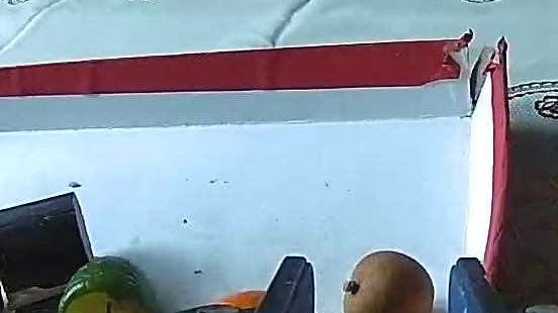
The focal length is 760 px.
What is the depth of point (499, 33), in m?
0.403
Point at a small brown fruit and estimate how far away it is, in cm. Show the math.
Location: (390, 290)
Endpoints: (346, 283), (429, 310)
Apparent size = √((429 - 346)² + (310 - 283)²) = 87 px
True size ≈ 2.5 cm
Distance from the camera = focal length · true size / apparent size = 760 · 2.5 / 87 = 21.8 cm
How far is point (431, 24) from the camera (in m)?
0.423
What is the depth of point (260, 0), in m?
0.474
